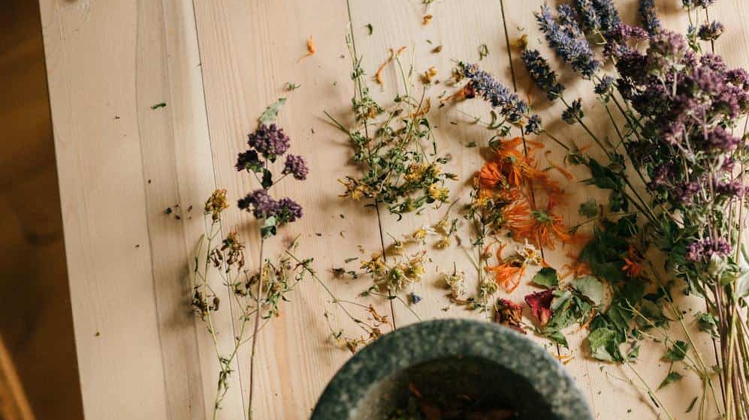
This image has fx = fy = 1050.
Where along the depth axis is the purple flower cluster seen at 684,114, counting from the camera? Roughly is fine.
21 in.
